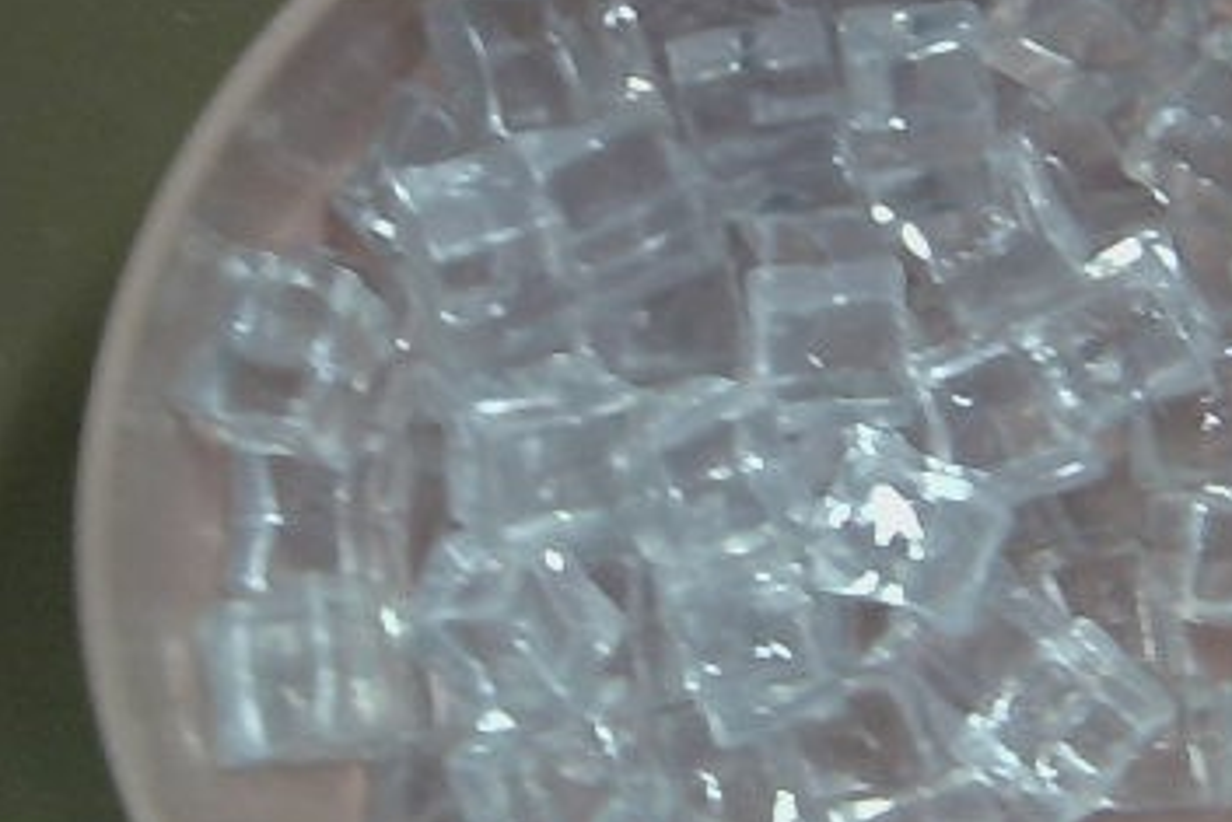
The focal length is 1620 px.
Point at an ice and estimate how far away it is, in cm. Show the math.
Pixel: (309, 676)
Endpoints: (207, 687), (401, 656)
Apparent size = sqrt((401 - 207)**2 + (687 - 656)**2) = 196 px
Real size ~ 2.7 cm
Depth = focal length * real size / apparent size = 1620 * 2.7 / 196 = 22.3 cm
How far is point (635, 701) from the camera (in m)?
0.240
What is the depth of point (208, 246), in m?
0.204
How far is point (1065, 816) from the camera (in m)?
0.243
